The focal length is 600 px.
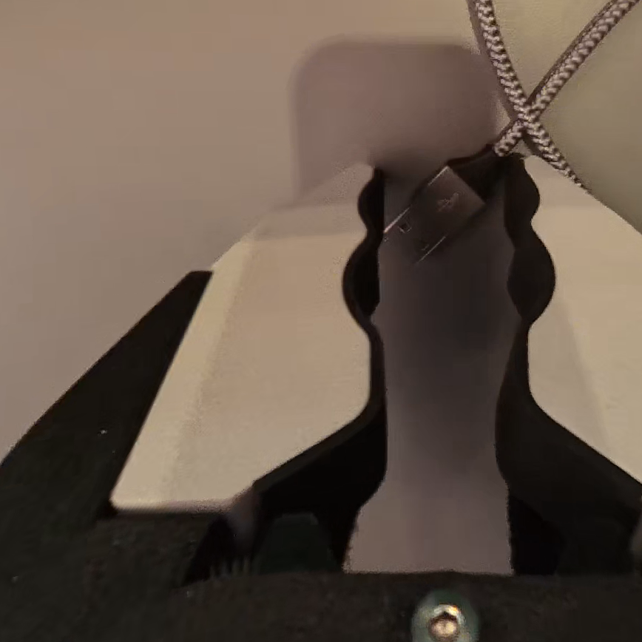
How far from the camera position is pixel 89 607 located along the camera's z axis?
65 mm

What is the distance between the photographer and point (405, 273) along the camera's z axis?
0.154 metres

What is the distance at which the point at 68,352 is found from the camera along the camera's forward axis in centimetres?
18.7

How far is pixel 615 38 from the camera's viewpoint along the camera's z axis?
11.4cm

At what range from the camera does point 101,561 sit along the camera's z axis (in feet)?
0.225

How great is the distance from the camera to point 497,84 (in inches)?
4.95

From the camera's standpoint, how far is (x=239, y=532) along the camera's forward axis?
7.1 cm

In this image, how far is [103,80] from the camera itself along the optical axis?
0.147 meters
